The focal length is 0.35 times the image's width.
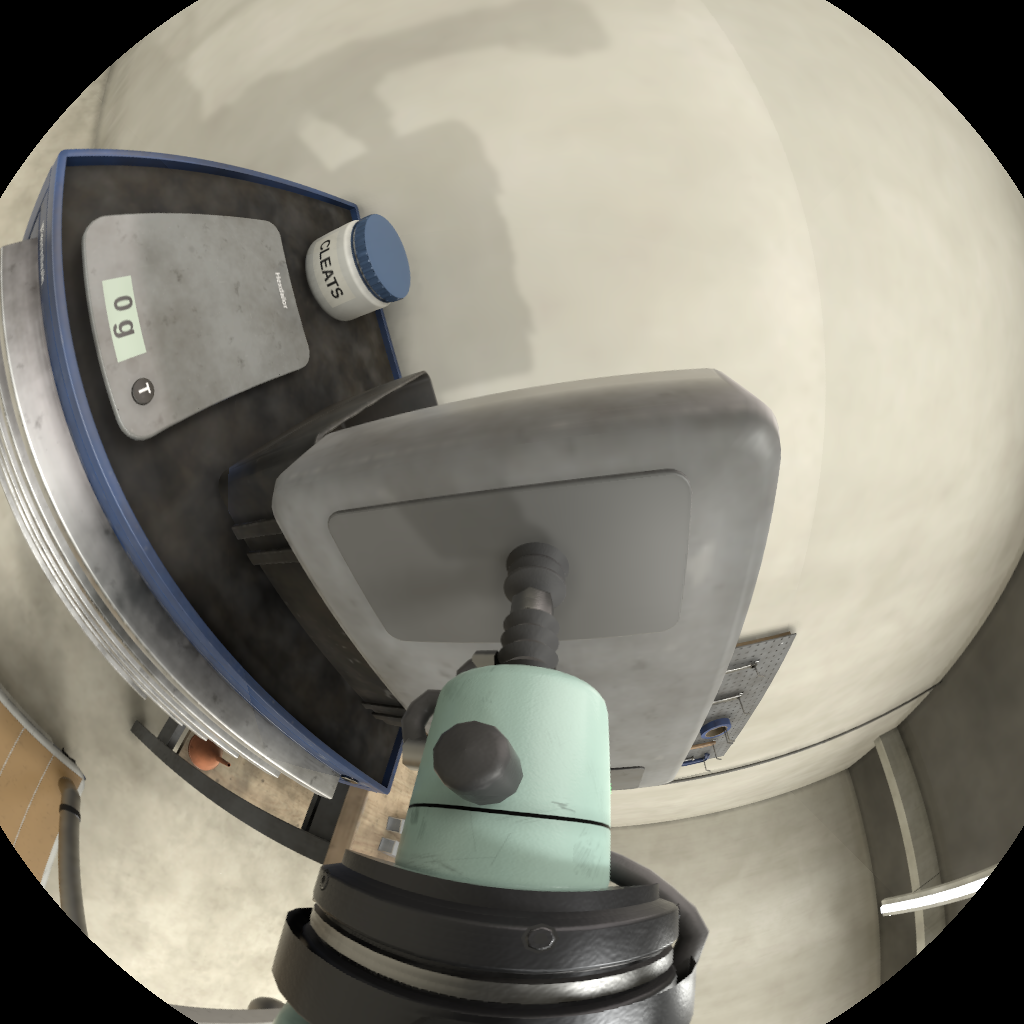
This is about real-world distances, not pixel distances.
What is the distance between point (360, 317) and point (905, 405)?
102.0 cm

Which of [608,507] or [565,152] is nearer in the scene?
[608,507]

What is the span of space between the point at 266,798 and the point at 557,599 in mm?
1279

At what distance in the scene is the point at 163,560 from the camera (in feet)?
0.522

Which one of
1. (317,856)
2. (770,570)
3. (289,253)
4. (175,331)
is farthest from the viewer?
(770,570)

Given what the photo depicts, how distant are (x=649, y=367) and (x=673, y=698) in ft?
1.515

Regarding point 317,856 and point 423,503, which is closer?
point 423,503

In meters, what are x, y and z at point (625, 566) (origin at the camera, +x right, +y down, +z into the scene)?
(0.038, 0.018, 0.117)

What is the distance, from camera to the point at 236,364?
213mm

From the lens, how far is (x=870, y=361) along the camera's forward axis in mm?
384

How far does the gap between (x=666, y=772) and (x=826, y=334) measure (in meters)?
0.667

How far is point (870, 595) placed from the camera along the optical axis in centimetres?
65.2

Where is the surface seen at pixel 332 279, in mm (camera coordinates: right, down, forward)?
(-197, -256, 307)

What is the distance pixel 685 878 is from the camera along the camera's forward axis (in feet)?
5.213

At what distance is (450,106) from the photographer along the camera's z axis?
0.283m

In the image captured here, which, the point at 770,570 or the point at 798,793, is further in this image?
the point at 798,793

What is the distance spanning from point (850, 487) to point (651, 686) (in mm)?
738

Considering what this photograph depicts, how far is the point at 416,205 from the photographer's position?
382 millimetres

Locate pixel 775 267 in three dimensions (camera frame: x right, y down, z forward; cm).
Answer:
(40.1, -37.2, 35.7)

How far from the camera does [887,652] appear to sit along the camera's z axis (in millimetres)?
785

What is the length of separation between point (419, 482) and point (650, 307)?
0.483 meters

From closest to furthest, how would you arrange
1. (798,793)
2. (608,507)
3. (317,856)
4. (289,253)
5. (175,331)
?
(608,507) → (175,331) → (289,253) → (317,856) → (798,793)

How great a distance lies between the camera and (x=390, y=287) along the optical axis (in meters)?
0.343
